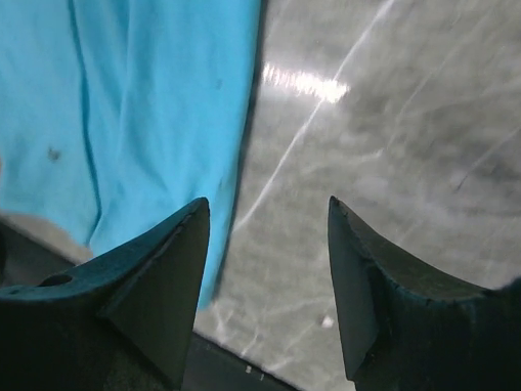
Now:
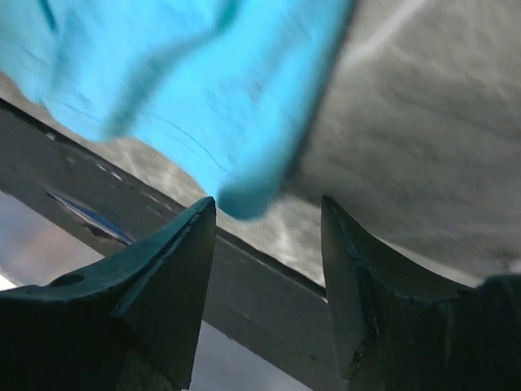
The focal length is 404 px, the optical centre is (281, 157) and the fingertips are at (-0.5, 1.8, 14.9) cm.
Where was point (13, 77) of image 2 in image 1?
[66, 228]
